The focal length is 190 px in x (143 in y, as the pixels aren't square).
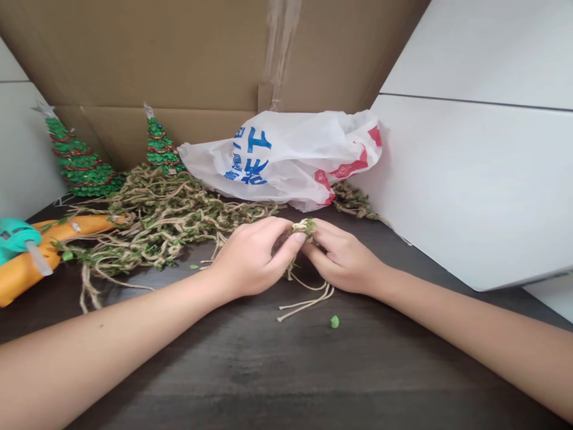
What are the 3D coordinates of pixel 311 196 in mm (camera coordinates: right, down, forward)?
(39, -41, 344)

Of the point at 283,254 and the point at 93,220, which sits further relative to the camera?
the point at 93,220

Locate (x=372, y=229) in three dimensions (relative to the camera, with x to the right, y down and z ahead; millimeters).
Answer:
(147, 35, 383)

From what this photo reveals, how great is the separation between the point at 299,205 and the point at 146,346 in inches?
12.99

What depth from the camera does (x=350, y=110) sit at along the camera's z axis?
42.6 cm

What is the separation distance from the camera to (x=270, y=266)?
7.54 inches

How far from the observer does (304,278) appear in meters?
0.26

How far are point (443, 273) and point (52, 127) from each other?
0.67 meters

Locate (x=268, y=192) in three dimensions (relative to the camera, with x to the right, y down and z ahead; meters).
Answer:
(-0.036, -0.056, 0.363)

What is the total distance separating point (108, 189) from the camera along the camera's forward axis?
1.052 ft

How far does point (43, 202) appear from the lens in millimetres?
288

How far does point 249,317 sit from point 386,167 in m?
0.37

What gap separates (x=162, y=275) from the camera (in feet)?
0.70

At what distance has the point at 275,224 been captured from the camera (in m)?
0.21

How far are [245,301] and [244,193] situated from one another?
231 millimetres

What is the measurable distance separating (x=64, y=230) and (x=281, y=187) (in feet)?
1.12

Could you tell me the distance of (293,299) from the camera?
0.23m

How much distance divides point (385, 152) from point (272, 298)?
0.36 meters

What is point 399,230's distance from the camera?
386mm

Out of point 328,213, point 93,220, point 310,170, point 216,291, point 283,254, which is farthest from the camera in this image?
point 328,213

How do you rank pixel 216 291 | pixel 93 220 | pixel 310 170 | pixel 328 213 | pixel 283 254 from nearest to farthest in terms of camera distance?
1. pixel 216 291
2. pixel 283 254
3. pixel 93 220
4. pixel 310 170
5. pixel 328 213
